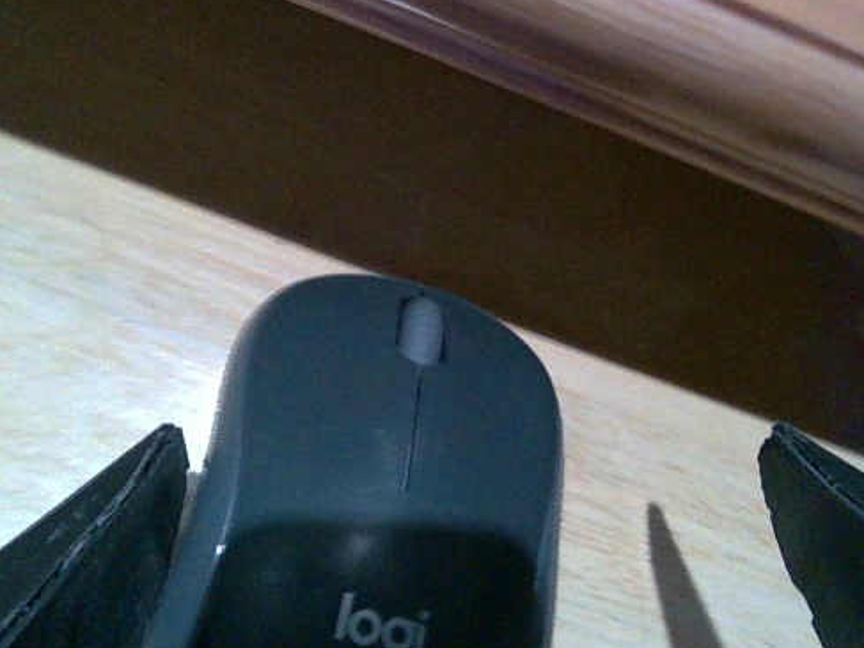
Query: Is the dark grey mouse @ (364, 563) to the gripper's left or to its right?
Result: left
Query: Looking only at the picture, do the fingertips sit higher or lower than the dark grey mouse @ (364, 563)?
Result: higher
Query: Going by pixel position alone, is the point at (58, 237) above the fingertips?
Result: yes
